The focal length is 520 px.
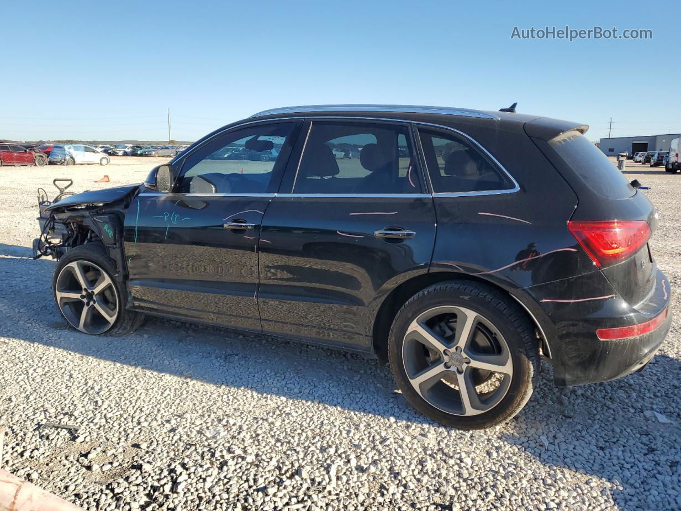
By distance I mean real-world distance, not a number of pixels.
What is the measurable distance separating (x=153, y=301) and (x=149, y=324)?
2.52 ft

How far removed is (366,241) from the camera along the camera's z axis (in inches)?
125

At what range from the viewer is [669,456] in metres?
2.82

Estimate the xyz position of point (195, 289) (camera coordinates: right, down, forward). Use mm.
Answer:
(-1087, 257, 3869)

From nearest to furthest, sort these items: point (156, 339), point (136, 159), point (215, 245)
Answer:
point (215, 245), point (156, 339), point (136, 159)

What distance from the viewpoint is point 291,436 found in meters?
2.97

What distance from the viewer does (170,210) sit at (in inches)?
156

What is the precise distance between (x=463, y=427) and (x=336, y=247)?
132cm

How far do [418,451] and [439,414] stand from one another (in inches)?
12.3

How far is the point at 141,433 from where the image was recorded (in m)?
2.96

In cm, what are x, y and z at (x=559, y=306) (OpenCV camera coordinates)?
(116, 27, 275)

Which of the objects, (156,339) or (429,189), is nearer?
(429,189)

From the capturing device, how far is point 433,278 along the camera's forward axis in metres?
3.15

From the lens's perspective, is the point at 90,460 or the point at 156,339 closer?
the point at 90,460

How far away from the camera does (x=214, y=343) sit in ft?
14.2

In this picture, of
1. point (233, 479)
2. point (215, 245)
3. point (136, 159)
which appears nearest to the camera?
point (233, 479)

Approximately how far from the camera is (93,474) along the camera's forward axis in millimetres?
2596

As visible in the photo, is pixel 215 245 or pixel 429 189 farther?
pixel 215 245

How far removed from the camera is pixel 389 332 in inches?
129

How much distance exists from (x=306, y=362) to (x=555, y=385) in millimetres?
1817

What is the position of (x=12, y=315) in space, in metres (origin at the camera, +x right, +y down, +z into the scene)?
(-3.14, 0.57, 4.93)

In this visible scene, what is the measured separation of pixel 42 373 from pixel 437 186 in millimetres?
3065

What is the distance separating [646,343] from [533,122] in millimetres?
1395
